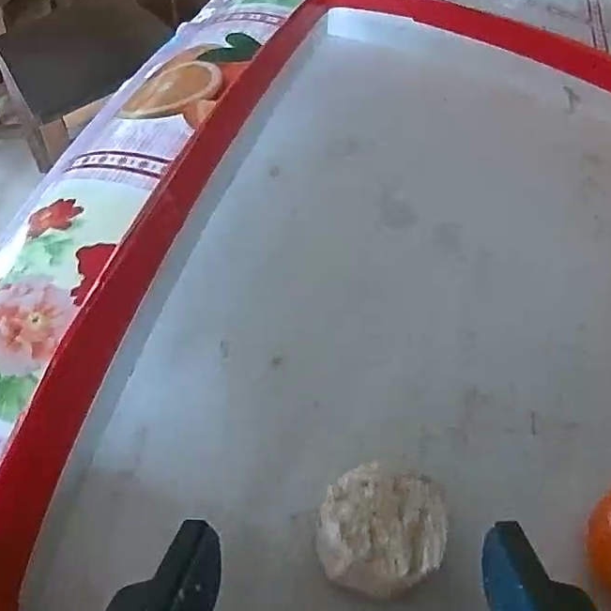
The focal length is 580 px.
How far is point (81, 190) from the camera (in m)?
0.183
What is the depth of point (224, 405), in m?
0.153
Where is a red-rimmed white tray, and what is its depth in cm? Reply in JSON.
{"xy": [449, 240], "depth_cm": 18.7}
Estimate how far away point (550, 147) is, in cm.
21.9
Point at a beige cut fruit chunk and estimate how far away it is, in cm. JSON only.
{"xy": [381, 525], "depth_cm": 11.9}
